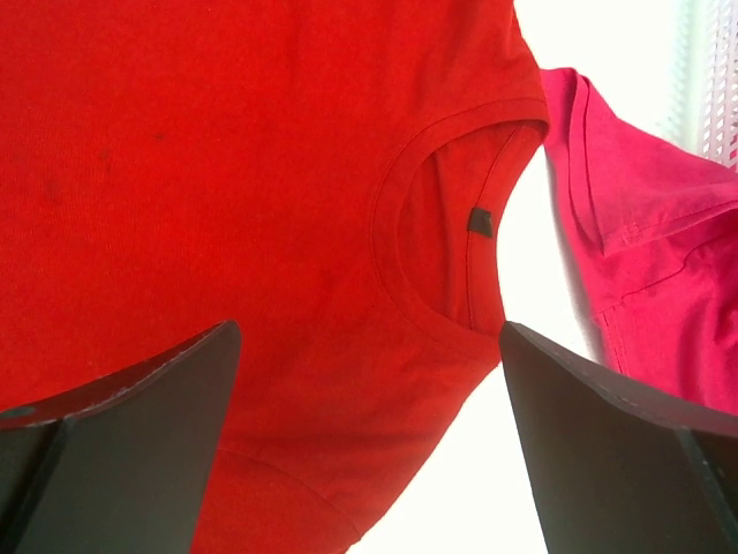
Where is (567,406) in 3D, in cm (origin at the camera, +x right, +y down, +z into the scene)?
(4.5, 2.8, 10.1)

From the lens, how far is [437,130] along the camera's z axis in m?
0.30

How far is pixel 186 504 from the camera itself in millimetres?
110

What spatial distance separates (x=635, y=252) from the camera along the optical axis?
0.30m

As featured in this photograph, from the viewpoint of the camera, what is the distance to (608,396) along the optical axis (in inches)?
3.49

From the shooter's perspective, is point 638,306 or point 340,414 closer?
point 340,414

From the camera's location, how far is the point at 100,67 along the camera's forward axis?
0.921 feet

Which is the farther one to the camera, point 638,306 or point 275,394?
point 638,306

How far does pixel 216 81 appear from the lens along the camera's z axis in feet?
0.95

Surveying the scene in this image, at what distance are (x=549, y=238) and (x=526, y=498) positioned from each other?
16.8 cm

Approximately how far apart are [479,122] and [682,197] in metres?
0.13

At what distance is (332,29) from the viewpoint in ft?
1.01

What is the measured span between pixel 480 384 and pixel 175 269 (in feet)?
0.65

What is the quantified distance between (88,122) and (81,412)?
0.26 metres

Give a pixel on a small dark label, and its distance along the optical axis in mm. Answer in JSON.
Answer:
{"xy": [480, 222], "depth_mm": 297}

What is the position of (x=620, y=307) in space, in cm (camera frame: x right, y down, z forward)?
(16.2, 1.6, 28.9)

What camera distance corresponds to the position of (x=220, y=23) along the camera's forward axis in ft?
0.98
